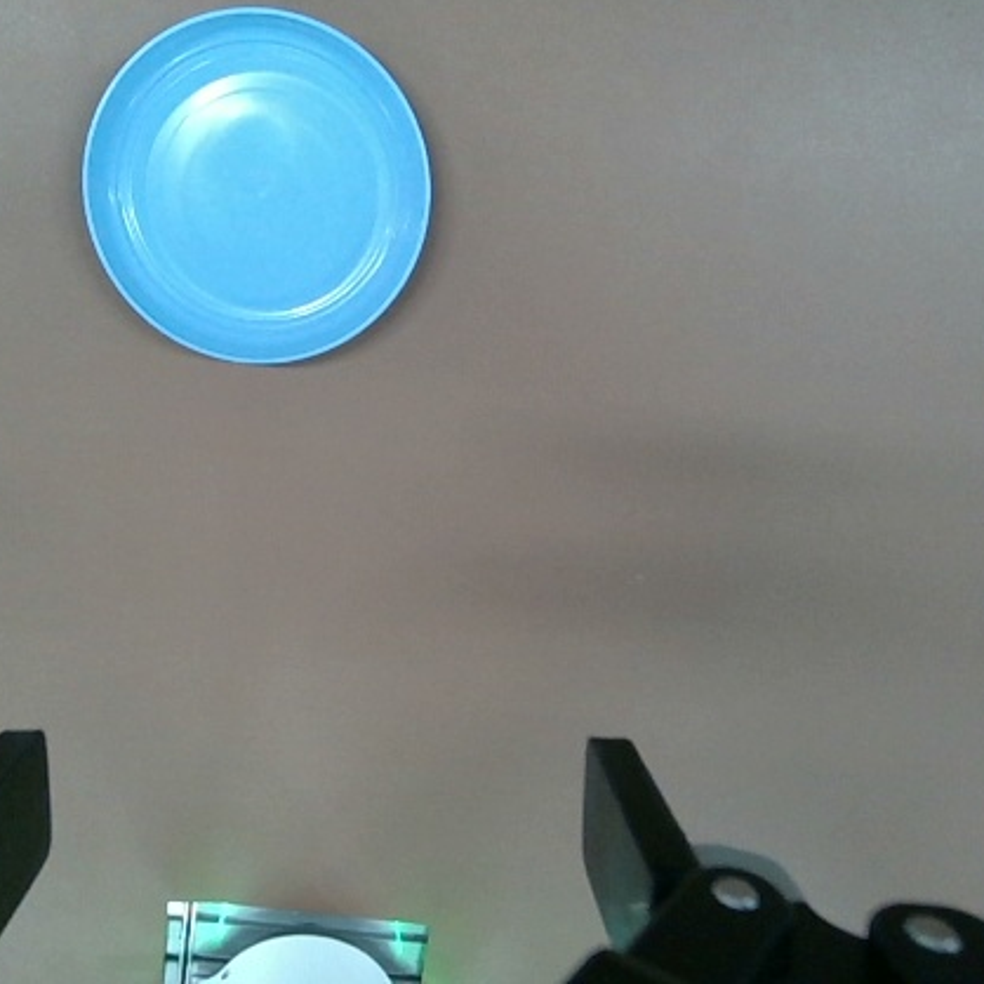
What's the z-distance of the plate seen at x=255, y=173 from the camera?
about 536 millimeters
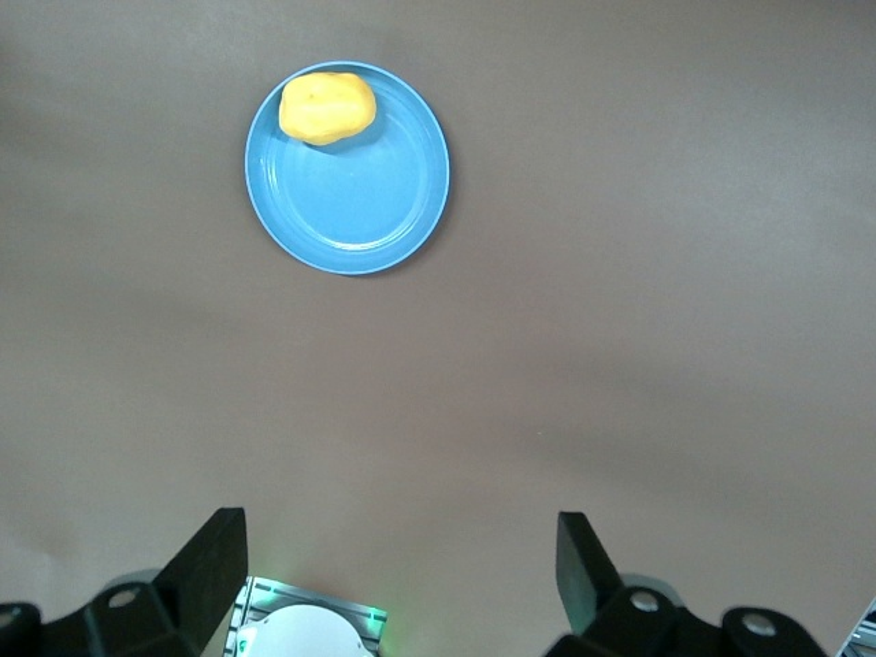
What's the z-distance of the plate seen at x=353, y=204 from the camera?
about 538 millimeters
